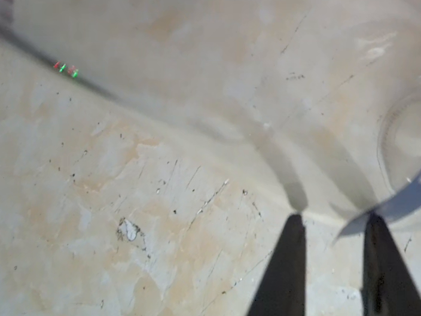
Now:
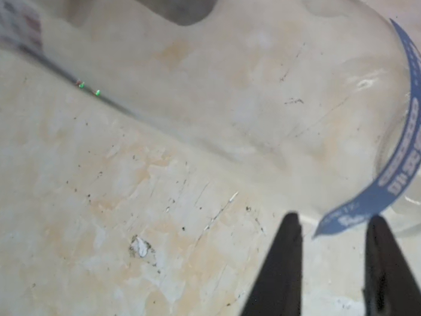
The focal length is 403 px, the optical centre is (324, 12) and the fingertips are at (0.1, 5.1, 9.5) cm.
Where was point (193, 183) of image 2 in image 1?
[185, 164]
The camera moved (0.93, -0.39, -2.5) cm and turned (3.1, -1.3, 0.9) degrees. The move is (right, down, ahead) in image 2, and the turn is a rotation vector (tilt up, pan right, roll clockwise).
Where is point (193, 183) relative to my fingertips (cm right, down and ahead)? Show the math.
Match in image 1: (185, 164)
Lens distortion: small
With the camera's turn undone = (185, 164) rotated by (-3.1, 1.3, -0.9) degrees = (195, 190)
Shift in y = 190 - 183 = 7 px, too small to triangulate
Depth: about 32.5 cm
Right of the camera: about -10.6 cm
Down from the camera: about 12.9 cm
From the fingertips = (right, down, depth) - fingertips = (-10.6, 12.9, 32.5) - (0.1, 5.1, 9.5) = (-10.7, 7.8, 23.0) cm
If I closed now, would that point be between the fingertips? no
